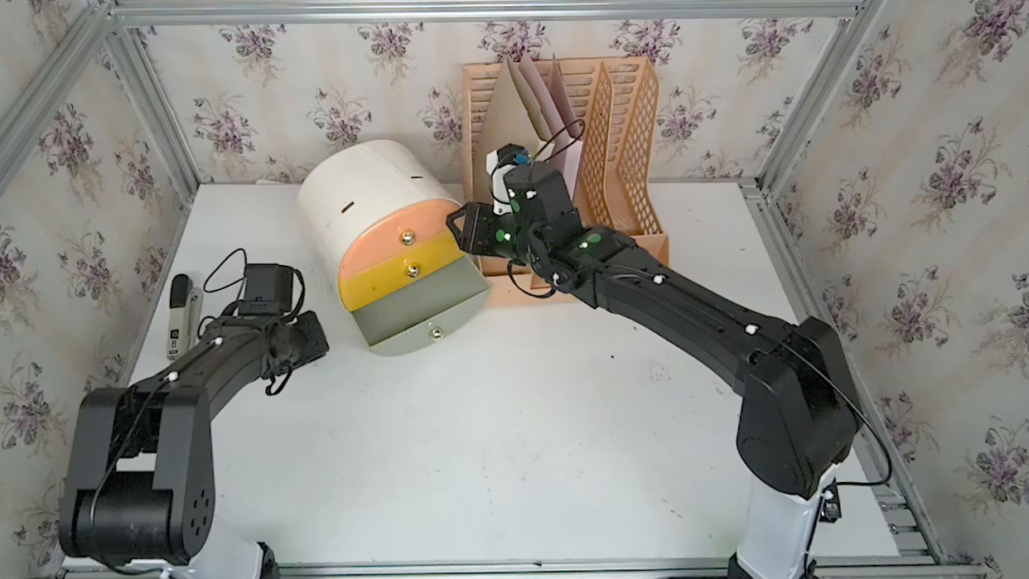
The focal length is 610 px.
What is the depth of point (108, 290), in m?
0.99
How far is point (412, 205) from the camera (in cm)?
85.1
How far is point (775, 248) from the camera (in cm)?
115.4
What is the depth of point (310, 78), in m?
1.09
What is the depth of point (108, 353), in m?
0.97
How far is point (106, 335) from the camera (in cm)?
97.5
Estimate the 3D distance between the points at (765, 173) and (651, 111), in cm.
37.9
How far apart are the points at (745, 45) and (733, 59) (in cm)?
2.9
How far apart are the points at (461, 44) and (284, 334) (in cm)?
59.9
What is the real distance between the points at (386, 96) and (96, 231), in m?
0.53
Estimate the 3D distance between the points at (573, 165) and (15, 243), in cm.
75.8
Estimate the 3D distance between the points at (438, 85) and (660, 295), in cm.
68.0
